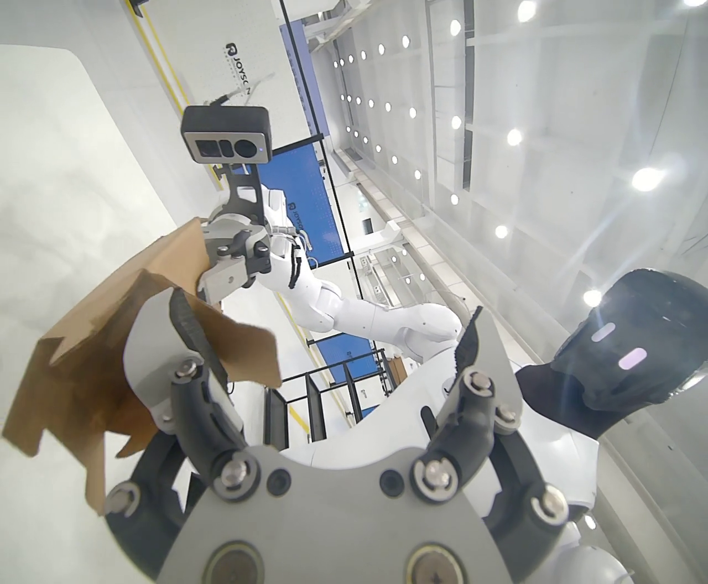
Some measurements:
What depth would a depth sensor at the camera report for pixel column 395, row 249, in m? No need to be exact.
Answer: 6.3
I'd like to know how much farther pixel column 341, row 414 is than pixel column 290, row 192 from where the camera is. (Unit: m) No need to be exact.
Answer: 1.1
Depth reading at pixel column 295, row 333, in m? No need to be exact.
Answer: 3.8
